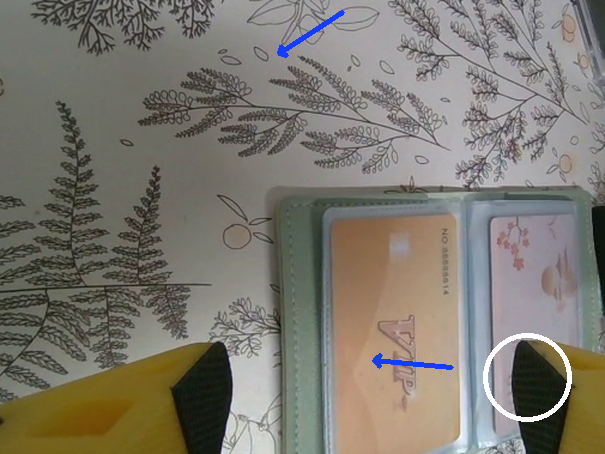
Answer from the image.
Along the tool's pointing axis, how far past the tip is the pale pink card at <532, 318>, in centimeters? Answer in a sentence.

Ignoring sideways offset, the pale pink card at <532, 318> is ahead of the fingertips along the approach axis by 8.4 cm.

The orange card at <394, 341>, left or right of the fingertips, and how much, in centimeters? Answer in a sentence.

The side offset from the fingertips to the orange card at <394, 341> works out to 0.9 cm to the right.

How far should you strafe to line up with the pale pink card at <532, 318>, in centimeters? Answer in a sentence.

The sideways correction needed to align the end effector with the pale pink card at <532, 318> is 7.0 cm to the right.

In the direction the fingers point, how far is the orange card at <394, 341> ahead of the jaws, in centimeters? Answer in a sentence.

The fingertips would draw level with the orange card at <394, 341> after a forward move of 5.4 cm.

